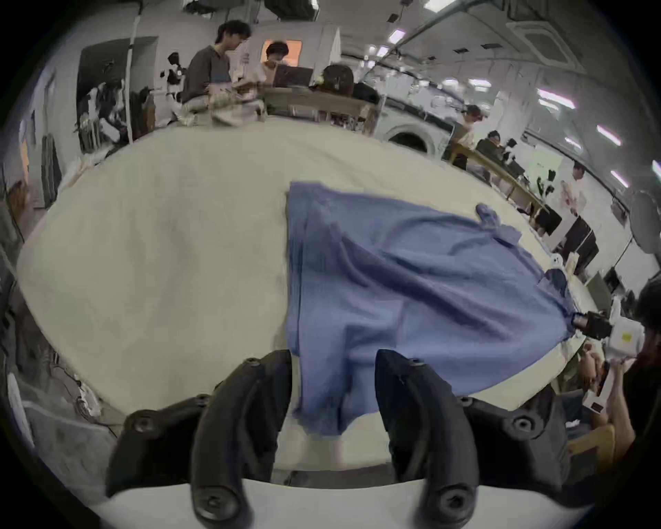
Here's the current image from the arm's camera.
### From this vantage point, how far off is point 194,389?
About 9.4 centimeters from the camera.

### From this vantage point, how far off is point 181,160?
About 27.0 centimeters from the camera.

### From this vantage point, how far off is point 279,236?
About 19.6 centimeters from the camera.

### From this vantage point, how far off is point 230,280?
About 15.1 centimeters from the camera.

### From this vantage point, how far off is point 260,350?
About 12.4 centimeters from the camera.

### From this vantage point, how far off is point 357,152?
About 49.0 centimeters from the camera.

